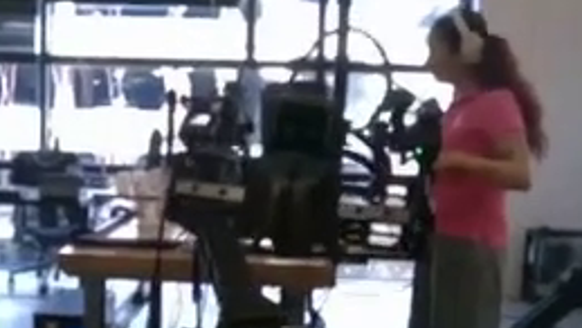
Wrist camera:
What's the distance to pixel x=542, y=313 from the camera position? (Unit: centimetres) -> Around 73.0 centimetres.
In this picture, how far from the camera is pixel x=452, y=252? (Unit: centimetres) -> Around 226.0 centimetres.
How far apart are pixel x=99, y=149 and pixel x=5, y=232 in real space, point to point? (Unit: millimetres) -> Around 753 millimetres.
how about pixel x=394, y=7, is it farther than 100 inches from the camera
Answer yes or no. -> Yes.
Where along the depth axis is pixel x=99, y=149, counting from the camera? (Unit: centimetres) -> Around 430.8 centimetres.
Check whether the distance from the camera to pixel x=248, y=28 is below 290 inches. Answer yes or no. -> Yes.
